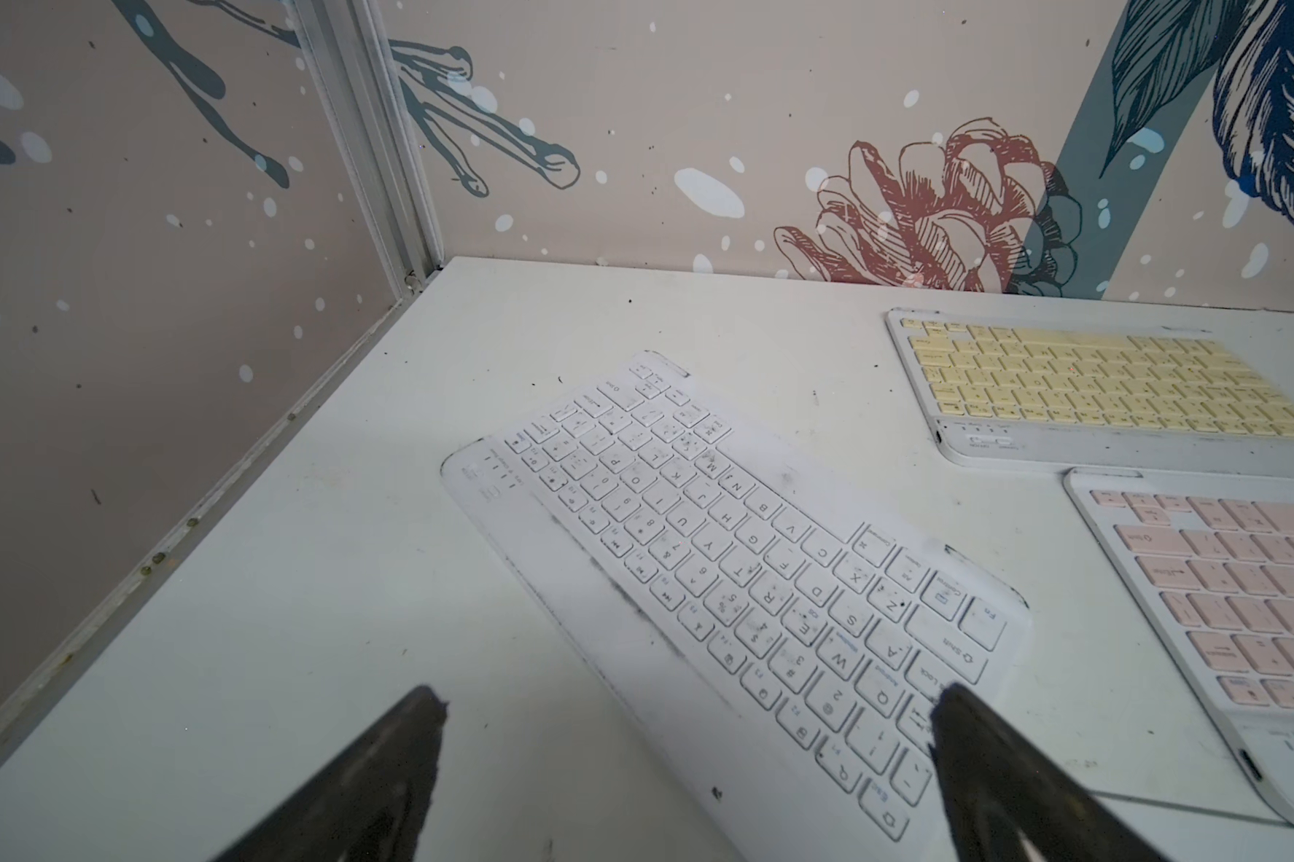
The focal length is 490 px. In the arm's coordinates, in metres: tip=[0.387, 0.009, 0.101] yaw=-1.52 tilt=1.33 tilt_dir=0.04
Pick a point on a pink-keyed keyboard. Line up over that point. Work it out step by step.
Pink-keyed keyboard: at (1268, 575)
Where the gripper would land: (675, 831)
Offset right in the picture ≈ 0.270 m
Offset up in the picture ≈ 0.088 m
Picture right, in the arm's axes = (cos(yaw), sin(yaw)) = (cos(-1.52), sin(-1.52)) = (0.051, -0.999)
Picture up, in the arm's axes = (-sin(yaw), cos(yaw)) = (0.999, 0.051)
Move = offset right × picture right + offset up × picture up = 0.270 × (0.051, -0.999) + 0.088 × (0.999, 0.051) = (0.102, -0.265) m
Goal = tip + move = (0.387, 0.009) + (0.102, -0.265) = (0.489, -0.256) m
Length of the move = √(0.102² + (-0.265)²) = 0.284 m
Lined up to begin with (within 0.02 m)? 0.284 ≥ 0.02, so no
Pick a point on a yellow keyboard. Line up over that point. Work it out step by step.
Yellow keyboard: at (1040, 374)
Where the gripper would land: (675, 831)
Offset right in the picture ≈ 0.237 m
Offset up in the picture ≈ 0.226 m
Picture right, in the arm's axes = (cos(yaw), sin(yaw)) = (cos(-1.52), sin(-1.52)) = (0.051, -0.999)
Picture up, in the arm's axes = (-sin(yaw), cos(yaw)) = (0.999, 0.051)
Move = offset right × picture right + offset up × picture up = 0.237 × (0.051, -0.999) + 0.226 × (0.999, 0.051) = (0.238, -0.225) m
Goal = tip + move = (0.387, 0.009) + (0.238, -0.225) = (0.625, -0.216) m
Length of the move = √(0.238² + (-0.225)²) = 0.328 m
Lined up to begin with (within 0.02 m)? 0.328 ≥ 0.02, so no
